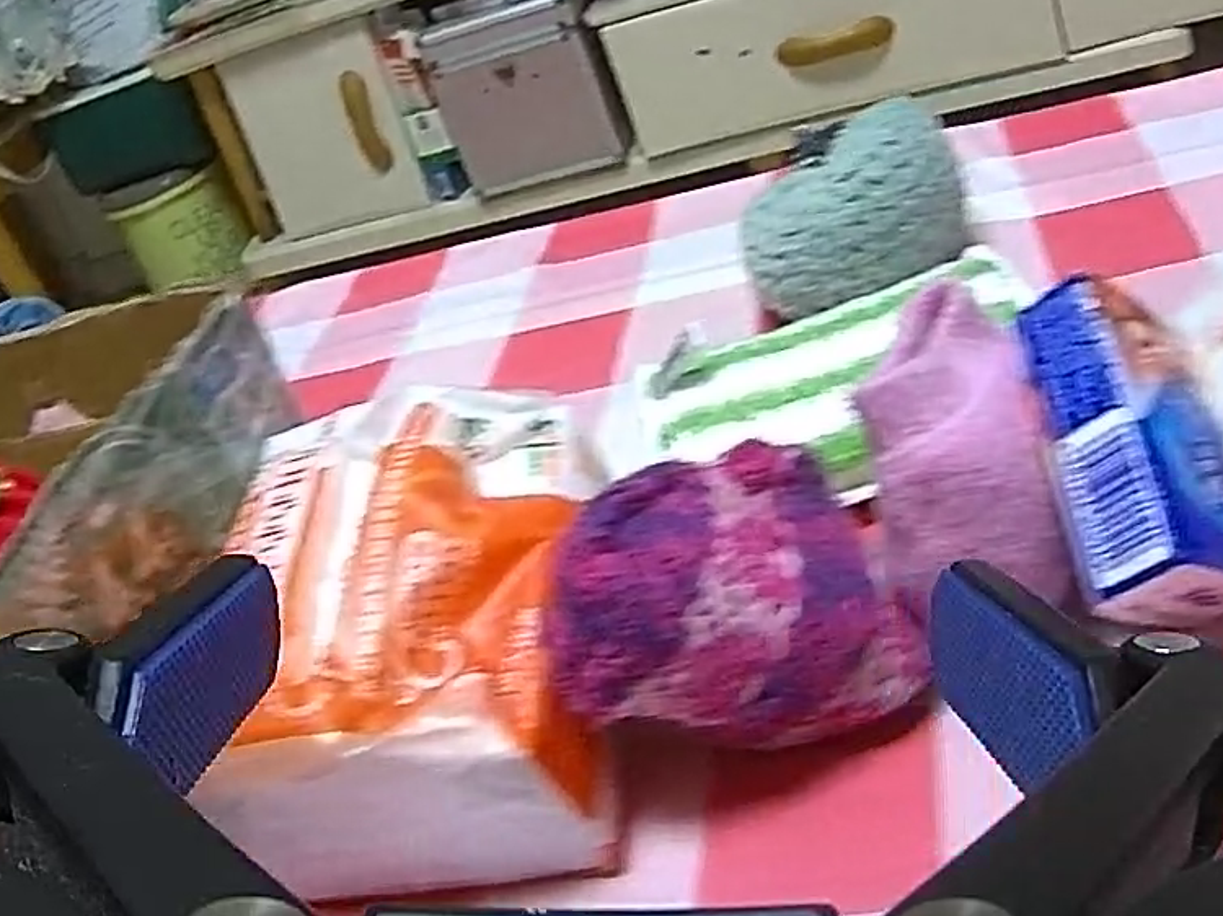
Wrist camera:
Prompt: Suppose a toss meant for the tissue pack hit the purple-and-pink knitted ball instead. Did it go wide to the left or right of the target, as seen by the camera?
Response: right

Prompt: Which side of the blue packet near (1134, 475), right or left, should a spoon go if it must sit between the blue packet near (1134, 475) and the tissue pack in the picture?
Response: left

Prompt: If I stand where the camera is, which way do I move my hand to go from the purple-and-pink knitted ball to the blue packet near (1134, 475), left or right?
Response: right

Prompt: If you index the photo as a matrix with rows counted from the top, does the tissue pack sit in a later row than the blue packet near (1134, 475)?
Response: yes

